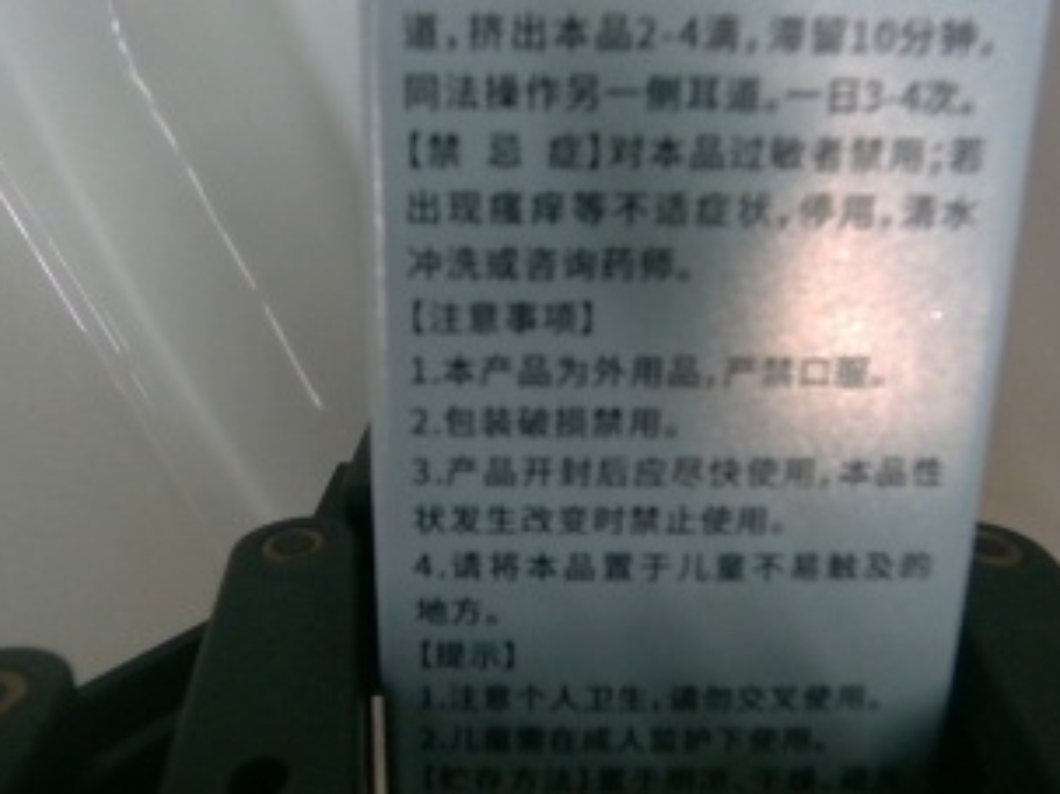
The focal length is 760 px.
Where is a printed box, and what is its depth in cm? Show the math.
Location: (676, 393)
Edge pixels: (376, 374), (995, 374)
Apparent size = 995 - 376 = 619 px
Physical size: about 4.8 cm
Depth = focal length * physical size / apparent size = 760 * 4.8 / 619 = 5.9 cm
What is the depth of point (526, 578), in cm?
6.1
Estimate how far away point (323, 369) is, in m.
0.153
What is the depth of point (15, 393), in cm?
15.2
